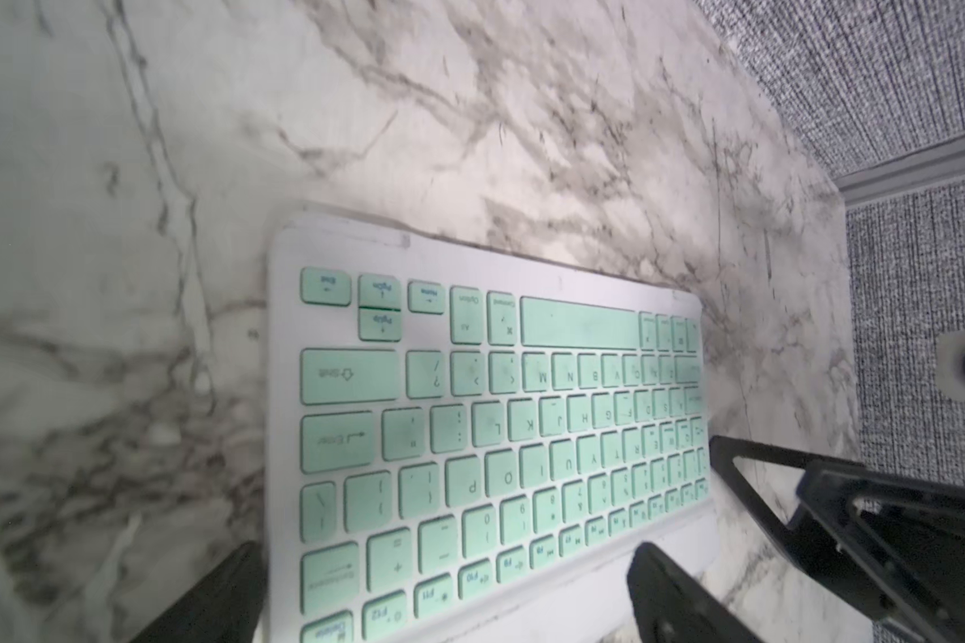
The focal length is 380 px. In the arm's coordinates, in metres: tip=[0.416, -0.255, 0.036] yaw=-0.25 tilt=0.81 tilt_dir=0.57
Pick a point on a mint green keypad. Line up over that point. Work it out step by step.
Mint green keypad: pixel (504, 380)
Where the gripper would land: (395, 531)
Offset right in the image ≈ 0.045 m
Offset up in the image ≈ 0.042 m
Image right, in the arm's axes = (cos(yaw), sin(yaw)) = (cos(-0.25), sin(-0.25)) = (0.969, -0.247)
Image up, in the arm's axes = (-sin(yaw), cos(yaw)) = (0.247, 0.969)
Move = offset right × image right + offset up × image up = 0.045 × (0.969, -0.247) + 0.042 × (0.247, 0.969) = (0.054, 0.030) m
Goal = tip + move = (0.416, -0.255) + (0.054, 0.030) = (0.470, -0.225) m
Distance to move = √(0.054² + 0.030²) = 0.062 m
Lined up already (within 0.02 m)? 0.062 ≥ 0.02, so no
